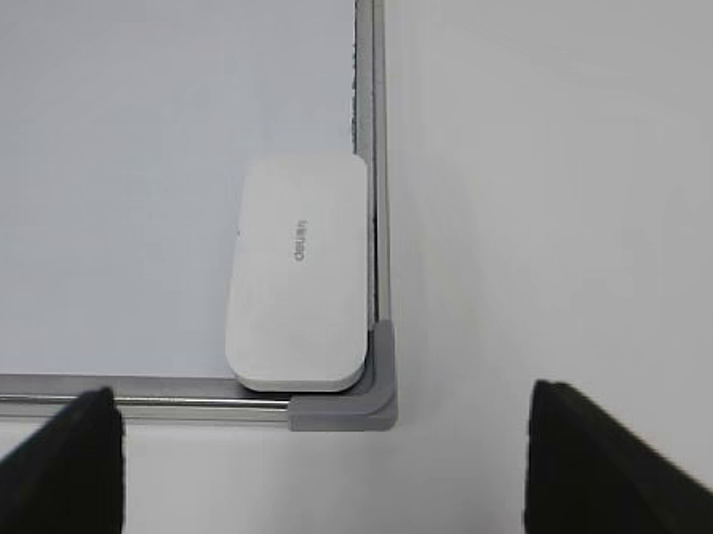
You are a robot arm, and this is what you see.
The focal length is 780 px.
Query: Is the spot at pixel (0, 50) out past 70 cm from the camera? Write 1 for yes and 0 for no.
Result: 0
Query: What depth would a depth sensor at the camera report for the blackboard located at (135, 160)?
Result: Approximately 43.5 cm.
Query: From where the camera is, is the spot at pixel (51, 451) the more distant one compared to the spot at pixel (21, 152)? Write 1 for yes and 0 for no.
Result: 0
Query: Which is at a greater distance from the camera, the spot at pixel (579, 278) or the spot at pixel (128, 501)?
Result: The spot at pixel (579, 278).
